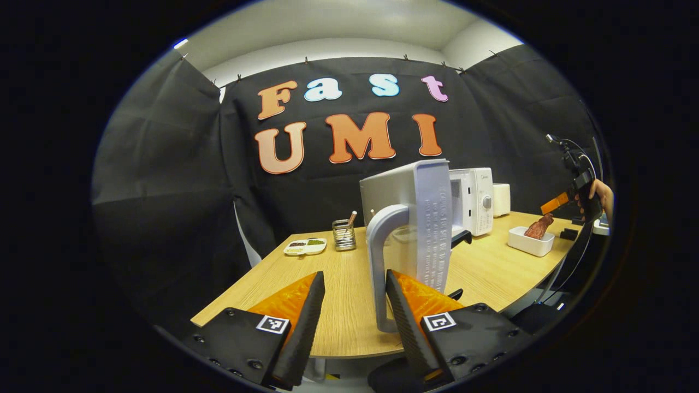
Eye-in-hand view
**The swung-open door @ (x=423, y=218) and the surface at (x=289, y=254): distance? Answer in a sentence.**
The distance of the swung-open door @ (x=423, y=218) from the surface at (x=289, y=254) is about 22.5 inches.

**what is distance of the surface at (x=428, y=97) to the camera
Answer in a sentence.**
The z-distance from the camera to the surface at (x=428, y=97) is 35.3 inches.

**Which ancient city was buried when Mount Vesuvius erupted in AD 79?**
The Roman city of Pompeii was buried by the eruption.

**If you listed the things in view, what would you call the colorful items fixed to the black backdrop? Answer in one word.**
Letters

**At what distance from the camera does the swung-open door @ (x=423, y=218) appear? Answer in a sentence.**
Seen from the camera, the swung-open door @ (x=423, y=218) lies at a depth of 4.7 inches.

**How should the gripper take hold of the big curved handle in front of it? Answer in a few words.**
Close the jaws around its upright bar.

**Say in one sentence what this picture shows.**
A gripper with orange jaws reaches toward a white appliance with its door open on a wooden table, in front of a black backdrop with colorful letters.

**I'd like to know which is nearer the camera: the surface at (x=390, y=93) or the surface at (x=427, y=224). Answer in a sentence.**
Looking at the surface at (x=390, y=93) and the surface at (x=427, y=224), the camera sits closer to the surface at (x=427, y=224).

